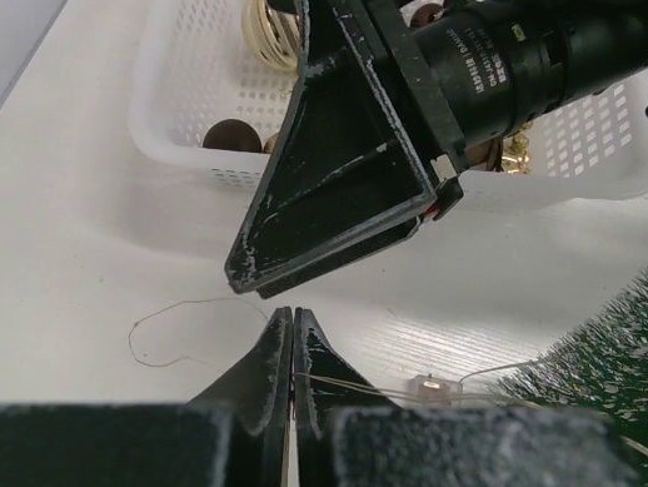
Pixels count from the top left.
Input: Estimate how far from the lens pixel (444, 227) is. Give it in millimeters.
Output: 407 millimeters
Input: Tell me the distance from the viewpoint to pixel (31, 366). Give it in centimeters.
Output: 35.1 centimeters
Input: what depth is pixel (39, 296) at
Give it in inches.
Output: 14.7 inches
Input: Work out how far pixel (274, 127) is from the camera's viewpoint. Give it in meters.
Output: 0.436 meters
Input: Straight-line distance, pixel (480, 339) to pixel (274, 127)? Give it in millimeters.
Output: 248 millimeters
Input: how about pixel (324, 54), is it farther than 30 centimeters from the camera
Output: No
